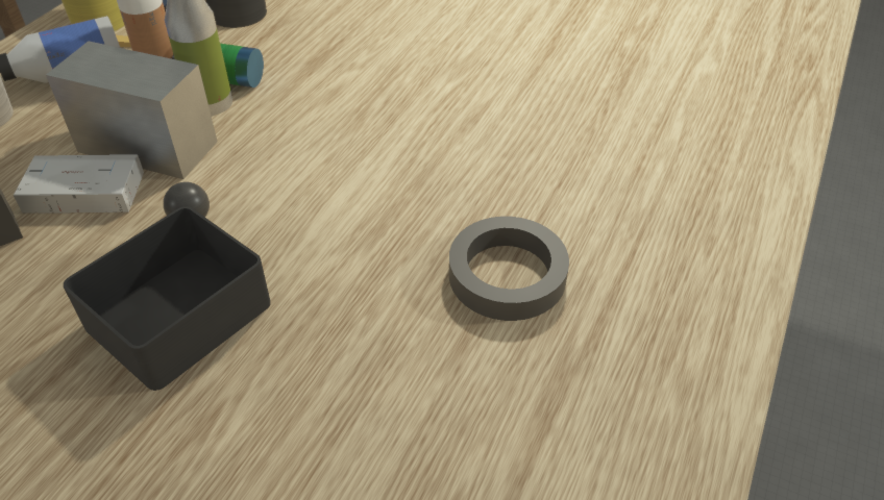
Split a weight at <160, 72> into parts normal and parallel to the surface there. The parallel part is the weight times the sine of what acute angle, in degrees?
0 deg.

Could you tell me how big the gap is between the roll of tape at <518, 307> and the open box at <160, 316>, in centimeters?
16.1cm.

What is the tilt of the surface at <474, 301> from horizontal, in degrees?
90 deg.

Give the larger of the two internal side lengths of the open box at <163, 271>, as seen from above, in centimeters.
12.2cm.

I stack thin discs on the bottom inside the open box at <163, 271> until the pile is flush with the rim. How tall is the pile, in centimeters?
5.3cm.

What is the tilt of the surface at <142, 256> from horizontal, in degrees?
90 deg.

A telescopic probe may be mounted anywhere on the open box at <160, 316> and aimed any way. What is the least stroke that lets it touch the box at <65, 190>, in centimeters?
9.1cm.

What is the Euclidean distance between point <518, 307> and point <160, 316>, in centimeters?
31.1cm.

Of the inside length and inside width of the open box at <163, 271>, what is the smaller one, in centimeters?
10.3cm.

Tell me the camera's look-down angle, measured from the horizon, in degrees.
46 deg.

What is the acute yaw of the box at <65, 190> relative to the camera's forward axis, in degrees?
89 deg.

